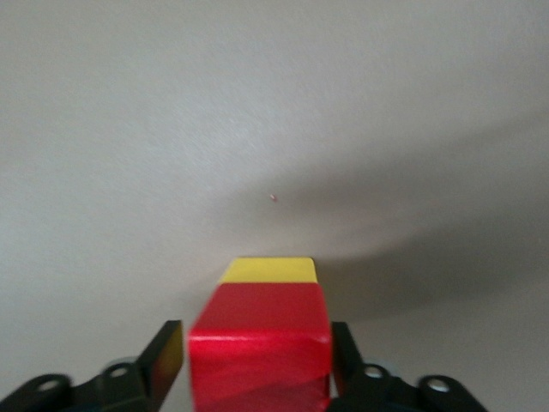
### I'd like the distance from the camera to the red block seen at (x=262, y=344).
12.1cm

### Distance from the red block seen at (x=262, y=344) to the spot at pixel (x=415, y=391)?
5.3cm

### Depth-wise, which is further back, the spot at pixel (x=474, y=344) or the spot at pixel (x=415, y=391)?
the spot at pixel (x=474, y=344)

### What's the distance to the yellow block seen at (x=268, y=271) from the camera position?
18.5cm

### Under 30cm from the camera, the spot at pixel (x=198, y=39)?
yes

